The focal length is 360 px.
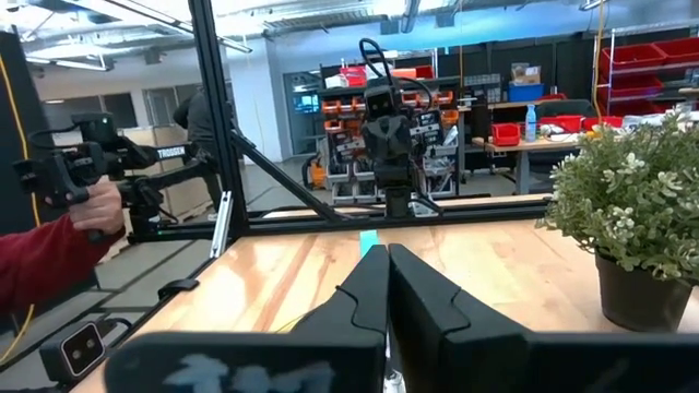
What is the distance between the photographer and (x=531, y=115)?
2059 millimetres

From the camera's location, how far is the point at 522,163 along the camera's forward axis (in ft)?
7.352

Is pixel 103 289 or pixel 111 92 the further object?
pixel 111 92

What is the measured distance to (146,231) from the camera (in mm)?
805

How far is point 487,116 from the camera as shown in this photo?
91.92 inches

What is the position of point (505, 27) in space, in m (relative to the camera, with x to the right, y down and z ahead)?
(1.624, -1.786, 3.719)

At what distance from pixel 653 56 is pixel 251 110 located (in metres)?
4.426

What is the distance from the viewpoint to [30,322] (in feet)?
6.969

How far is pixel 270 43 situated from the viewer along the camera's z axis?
454.7cm

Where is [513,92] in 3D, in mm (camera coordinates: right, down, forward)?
(1564, -1008, 3396)

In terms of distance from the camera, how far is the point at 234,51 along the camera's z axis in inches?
182.97

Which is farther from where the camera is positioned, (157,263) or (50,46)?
(50,46)

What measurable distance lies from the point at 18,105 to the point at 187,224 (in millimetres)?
1860

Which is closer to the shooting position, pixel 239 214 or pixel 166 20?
pixel 239 214

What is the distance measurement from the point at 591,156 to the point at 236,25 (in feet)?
15.834

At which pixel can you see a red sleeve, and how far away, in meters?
(49,262), 0.564 meters

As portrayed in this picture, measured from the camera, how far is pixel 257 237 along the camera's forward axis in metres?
0.776

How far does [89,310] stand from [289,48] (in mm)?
3606
